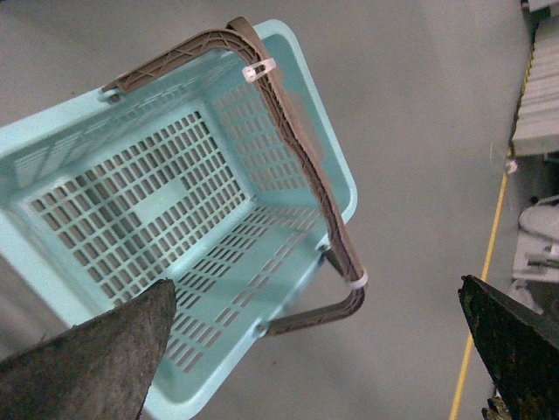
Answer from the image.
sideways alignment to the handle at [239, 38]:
left 3.7 cm
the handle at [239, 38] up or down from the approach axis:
up
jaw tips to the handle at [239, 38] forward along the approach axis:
18.9 cm
